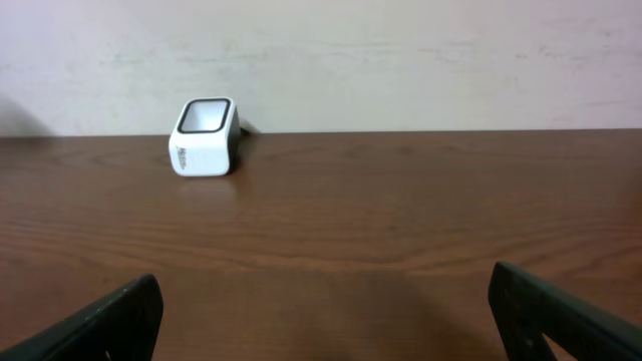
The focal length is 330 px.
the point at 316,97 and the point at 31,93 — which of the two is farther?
the point at 31,93

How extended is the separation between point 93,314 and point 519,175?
1.655 feet

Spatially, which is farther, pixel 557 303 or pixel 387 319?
pixel 387 319

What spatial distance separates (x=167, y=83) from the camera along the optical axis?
1.961 ft

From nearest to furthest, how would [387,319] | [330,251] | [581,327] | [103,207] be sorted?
[581,327] < [387,319] < [330,251] < [103,207]

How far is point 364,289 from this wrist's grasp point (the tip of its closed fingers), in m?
0.219

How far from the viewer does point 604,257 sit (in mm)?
316

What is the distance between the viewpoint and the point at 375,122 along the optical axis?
23.67 inches

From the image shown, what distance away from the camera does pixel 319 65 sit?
0.558 metres

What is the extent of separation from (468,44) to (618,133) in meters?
0.305

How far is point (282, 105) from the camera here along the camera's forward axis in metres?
0.601

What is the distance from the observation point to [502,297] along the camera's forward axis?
8.9cm

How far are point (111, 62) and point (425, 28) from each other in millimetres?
552

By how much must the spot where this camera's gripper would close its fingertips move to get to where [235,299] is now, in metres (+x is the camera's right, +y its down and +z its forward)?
(-0.075, 0.075, 0.202)

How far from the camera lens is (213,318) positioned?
0.918ft

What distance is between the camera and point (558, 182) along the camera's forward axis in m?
0.433

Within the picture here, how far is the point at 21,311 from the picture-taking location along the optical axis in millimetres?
296

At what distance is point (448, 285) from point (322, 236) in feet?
0.452

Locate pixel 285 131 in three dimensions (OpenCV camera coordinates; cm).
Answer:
(-6.3, -9.1, 62.7)

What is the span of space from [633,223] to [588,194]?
6.0cm

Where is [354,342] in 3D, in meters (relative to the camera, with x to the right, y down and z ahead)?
(0.029, 0.129, 0.255)

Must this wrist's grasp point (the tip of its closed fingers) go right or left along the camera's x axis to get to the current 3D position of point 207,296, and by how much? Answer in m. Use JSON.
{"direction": "left", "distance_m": 0.103}

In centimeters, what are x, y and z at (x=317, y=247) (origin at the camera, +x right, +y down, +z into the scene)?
(-0.1, 7.3, 35.0)

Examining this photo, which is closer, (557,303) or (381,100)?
(557,303)

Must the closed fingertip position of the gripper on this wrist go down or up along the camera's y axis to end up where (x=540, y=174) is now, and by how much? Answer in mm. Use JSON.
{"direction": "up", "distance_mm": 41}

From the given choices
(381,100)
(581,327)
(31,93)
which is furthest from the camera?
(31,93)

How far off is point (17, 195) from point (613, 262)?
747mm
